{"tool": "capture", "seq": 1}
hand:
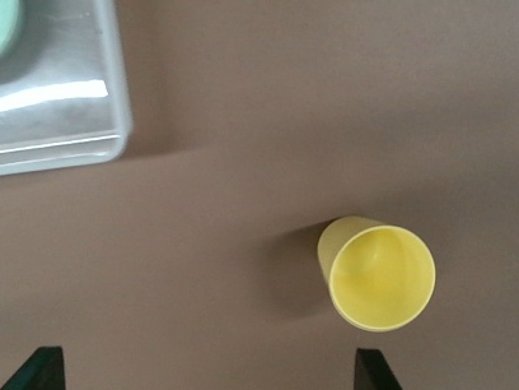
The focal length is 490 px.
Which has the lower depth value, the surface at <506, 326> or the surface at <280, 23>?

the surface at <280, 23>

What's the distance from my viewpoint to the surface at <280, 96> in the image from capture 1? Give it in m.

0.404 metres

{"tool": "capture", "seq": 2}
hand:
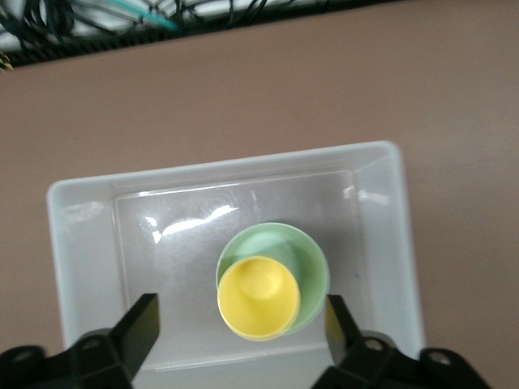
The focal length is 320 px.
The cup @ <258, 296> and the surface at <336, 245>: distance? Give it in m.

0.114 metres

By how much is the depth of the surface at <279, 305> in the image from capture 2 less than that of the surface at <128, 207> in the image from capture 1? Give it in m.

0.095 metres

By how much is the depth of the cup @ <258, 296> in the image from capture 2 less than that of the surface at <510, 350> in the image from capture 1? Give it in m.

0.132 metres

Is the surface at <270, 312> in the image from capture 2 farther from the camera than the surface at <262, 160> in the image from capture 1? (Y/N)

N

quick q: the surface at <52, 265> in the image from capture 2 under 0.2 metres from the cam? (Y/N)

N

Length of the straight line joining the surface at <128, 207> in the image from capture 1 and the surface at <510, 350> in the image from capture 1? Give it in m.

0.374 metres

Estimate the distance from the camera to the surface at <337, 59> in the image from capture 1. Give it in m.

0.405 metres

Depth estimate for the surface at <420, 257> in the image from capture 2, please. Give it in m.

0.380 metres

